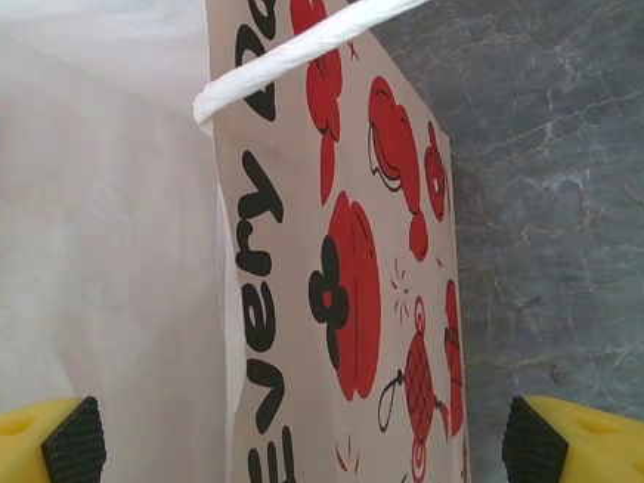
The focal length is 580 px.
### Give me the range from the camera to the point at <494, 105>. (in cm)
About 33.0cm.

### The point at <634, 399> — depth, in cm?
I'd estimate 29.3cm.

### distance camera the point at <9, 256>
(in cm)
Roughly 20.2cm from the viewpoint.

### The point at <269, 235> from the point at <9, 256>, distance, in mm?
Approximately 136mm.

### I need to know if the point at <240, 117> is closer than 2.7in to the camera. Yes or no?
No.

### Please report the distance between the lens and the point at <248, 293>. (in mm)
102mm.

